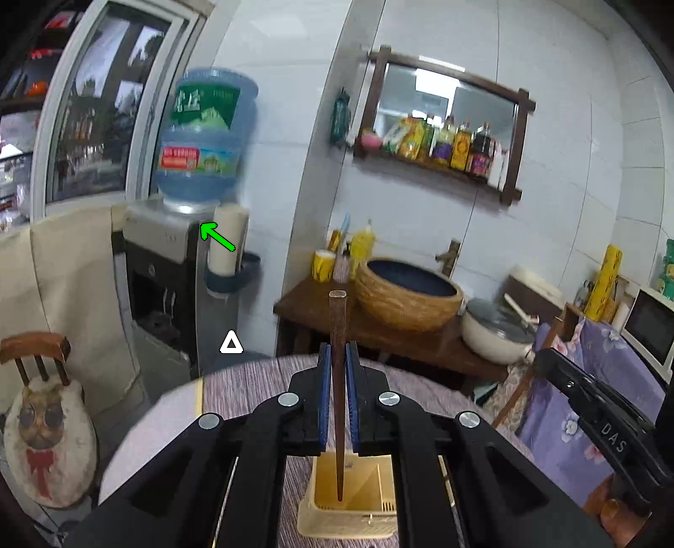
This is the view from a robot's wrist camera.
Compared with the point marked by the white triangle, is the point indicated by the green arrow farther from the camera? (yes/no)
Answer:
no
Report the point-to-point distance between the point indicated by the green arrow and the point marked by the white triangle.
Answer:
0.512 metres
